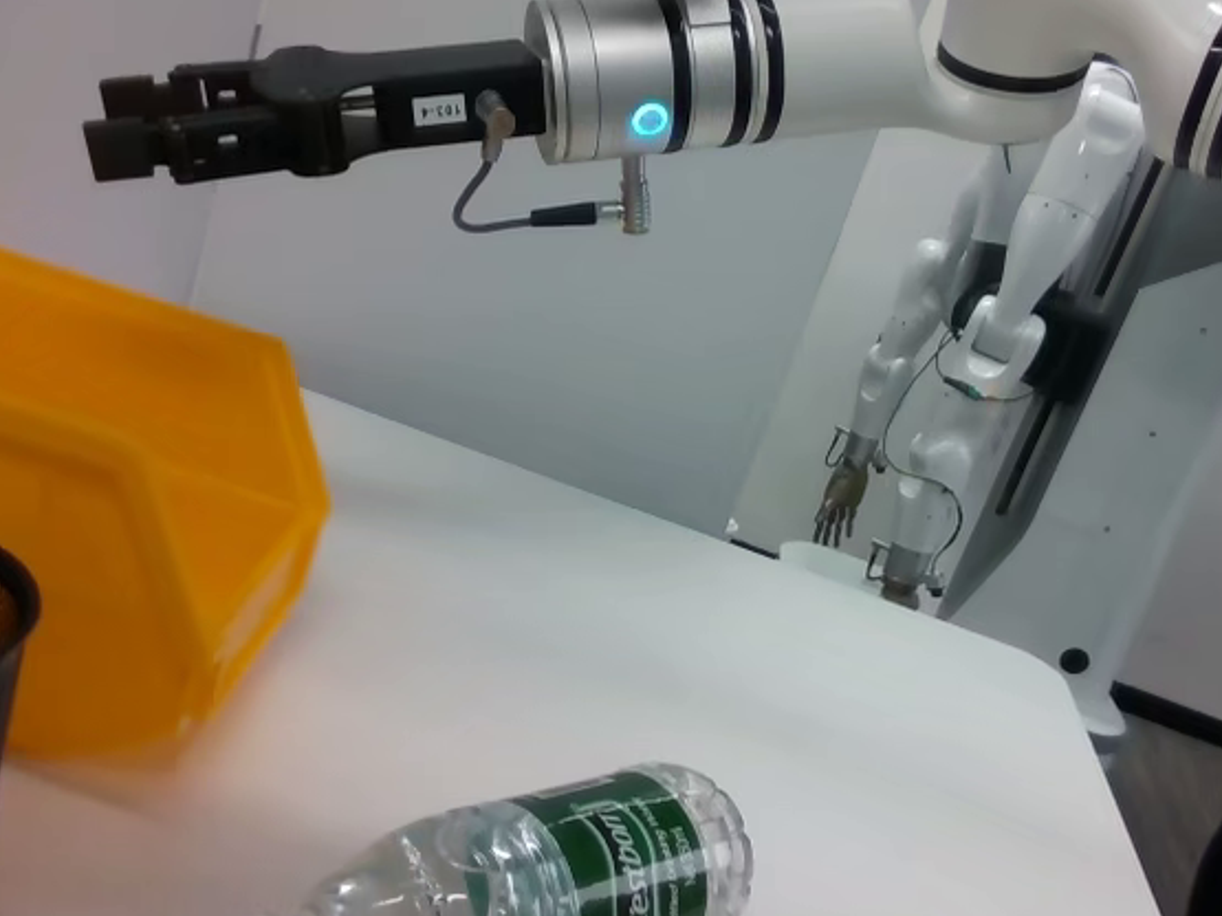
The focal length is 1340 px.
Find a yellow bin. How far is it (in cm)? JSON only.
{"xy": [106, 547], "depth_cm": 39.3}
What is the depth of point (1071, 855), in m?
0.60
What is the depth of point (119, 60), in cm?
67.3
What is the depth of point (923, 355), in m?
2.22
